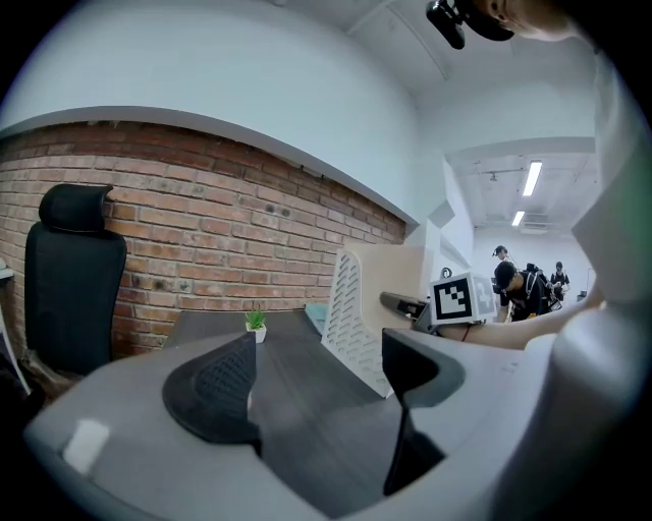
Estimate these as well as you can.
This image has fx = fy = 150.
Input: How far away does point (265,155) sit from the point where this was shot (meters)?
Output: 0.56 m from the camera.
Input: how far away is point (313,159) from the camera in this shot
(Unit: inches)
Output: Looks like 22 in.
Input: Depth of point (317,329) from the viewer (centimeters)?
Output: About 54 cm from the camera.
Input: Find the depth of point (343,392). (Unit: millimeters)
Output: 259 mm from the camera.
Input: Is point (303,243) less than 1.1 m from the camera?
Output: Yep
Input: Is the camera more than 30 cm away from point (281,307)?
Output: Yep
